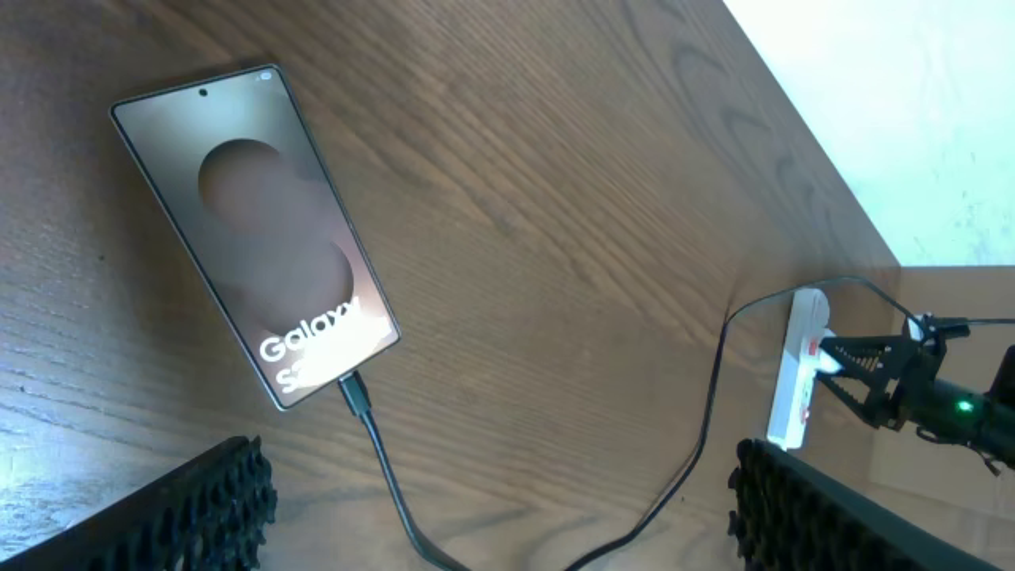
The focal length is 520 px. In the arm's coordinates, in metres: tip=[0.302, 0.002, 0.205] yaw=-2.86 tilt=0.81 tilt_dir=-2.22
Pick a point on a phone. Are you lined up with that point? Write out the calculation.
Phone: at (216, 135)
Going straight down, the gripper lands at: (239, 349)
Offset right in the image ≈ -0.011 m
Offset up in the image ≈ 0.102 m
Image right, in the arm's axes = (cos(yaw), sin(yaw)) = (cos(-2.86), sin(-2.86)) = (-0.961, -0.278)
Image up, in the arm's axes = (-sin(yaw), cos(yaw)) = (0.278, -0.961)
Move = offset right × image right + offset up × image up = -0.011 × (-0.961, -0.278) + 0.102 × (0.278, -0.961) = (0.039, -0.095) m
Goal = tip + move = (0.302, 0.002) + (0.039, -0.095) = (0.341, -0.093) m
Distance to move = √(0.039² + (-0.095)²) = 0.103 m
Lined up (within 0.02 m)? 0.103 ≥ 0.02, so no
